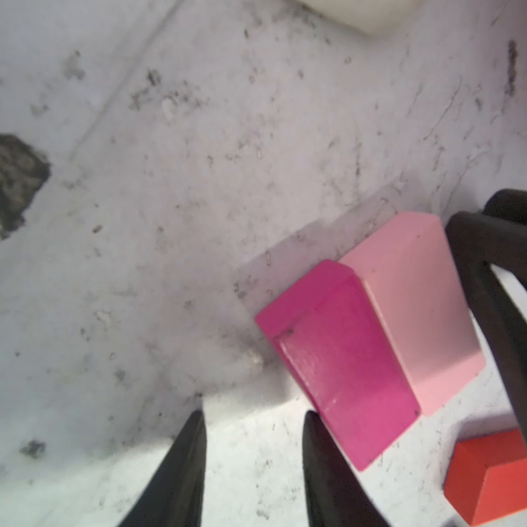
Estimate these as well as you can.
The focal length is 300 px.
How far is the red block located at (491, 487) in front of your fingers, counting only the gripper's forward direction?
Close to 1.0cm.
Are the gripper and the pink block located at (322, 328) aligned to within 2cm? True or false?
false
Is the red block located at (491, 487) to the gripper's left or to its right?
I'd say right.
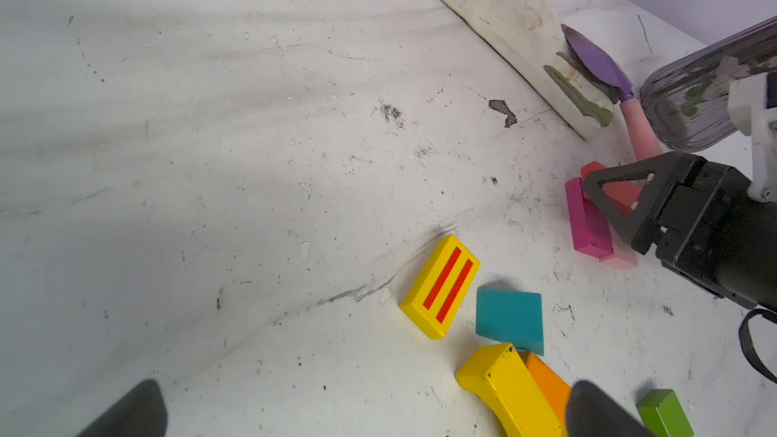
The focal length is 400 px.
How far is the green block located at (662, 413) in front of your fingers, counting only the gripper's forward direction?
Close to 12.2cm.
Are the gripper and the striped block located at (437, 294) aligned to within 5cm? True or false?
false
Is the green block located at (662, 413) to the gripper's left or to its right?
I'd say right.
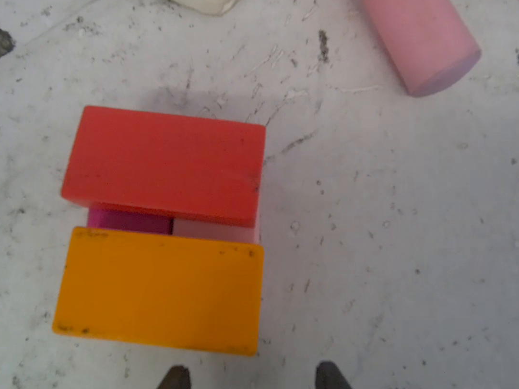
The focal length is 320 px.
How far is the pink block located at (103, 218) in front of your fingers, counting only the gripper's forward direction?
Close to 3.5cm.
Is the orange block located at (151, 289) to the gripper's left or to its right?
I'd say left.
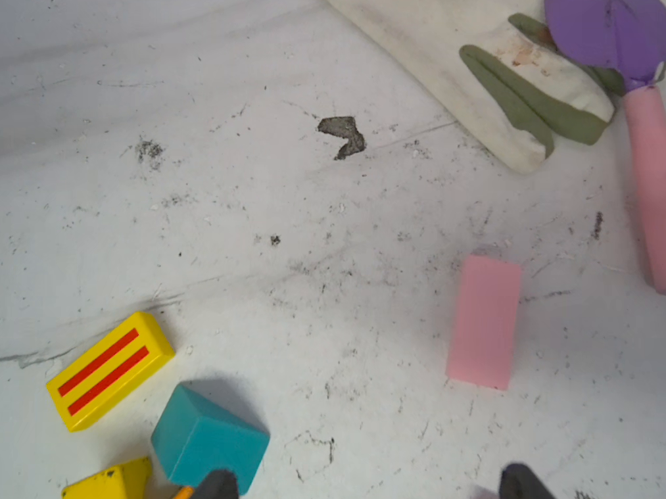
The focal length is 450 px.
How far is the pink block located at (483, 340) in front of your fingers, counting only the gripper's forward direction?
Close to 11.3cm.
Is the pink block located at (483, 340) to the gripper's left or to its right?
I'd say right.
